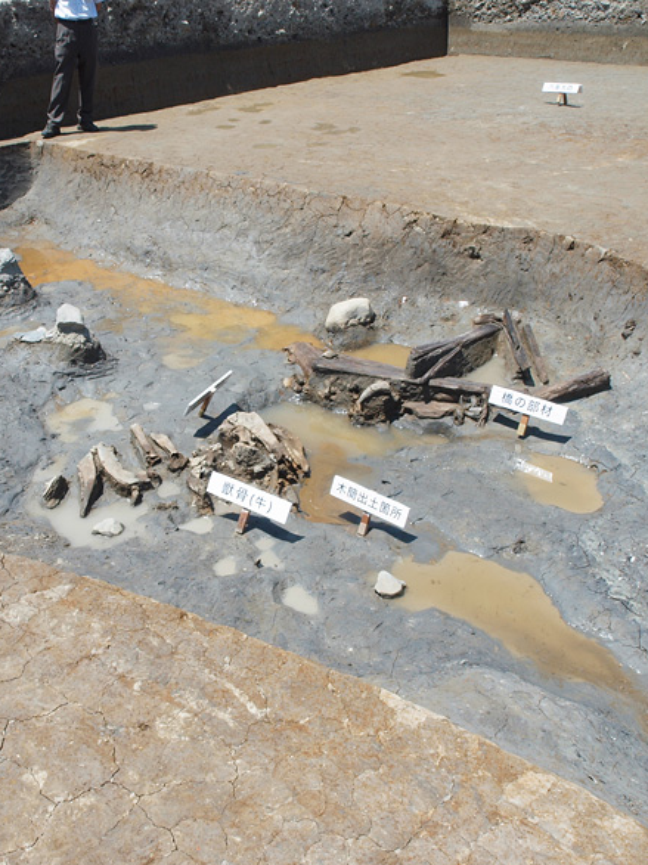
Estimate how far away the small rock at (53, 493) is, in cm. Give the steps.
Edge pixels: (63, 476), (45, 506)
Real size ≈ 19.8 cm
Apparent size = √((63 - 45)² + (506 - 476)²) = 35 px
Focal length ≈ 780 px
Depth = focal length · real size / apparent size = 780 · 19.8 / 35 = 441.3 cm
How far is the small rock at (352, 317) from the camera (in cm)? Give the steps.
Edge pixels: (324, 323), (374, 312)
Real size ≈ 39.5 cm
Apparent size = √((374 - 324)² + (323 - 312)²) = 51 px
Depth = focal length · real size / apparent size = 780 · 39.5 / 51 = 604.1 cm
